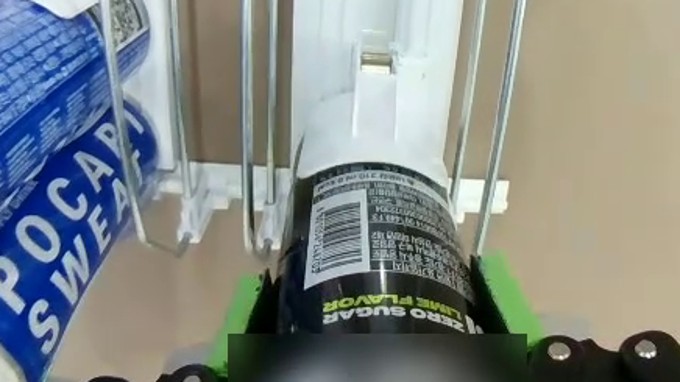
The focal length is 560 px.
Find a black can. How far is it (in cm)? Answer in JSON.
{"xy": [373, 262], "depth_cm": 11.9}
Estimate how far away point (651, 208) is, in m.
0.26
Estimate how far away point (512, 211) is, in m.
0.26
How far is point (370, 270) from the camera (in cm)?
11.8
